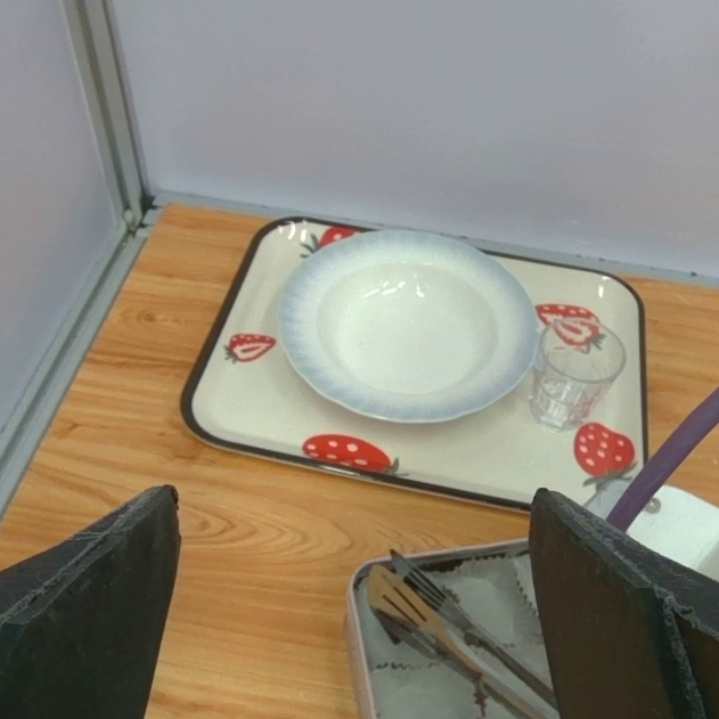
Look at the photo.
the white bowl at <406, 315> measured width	207 mm.
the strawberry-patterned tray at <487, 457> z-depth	564 mm.
